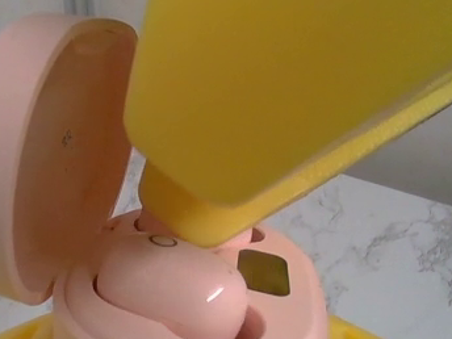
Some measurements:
The peach-pink charging case at (40, 146) appears at a camera distance of 8 cm.
From the viewpoint of this photo, the peach-pink earbud at (166, 280) is 6 cm away.
The estimate for the length of the peach-pink earbud at (166, 280) is 2 cm.
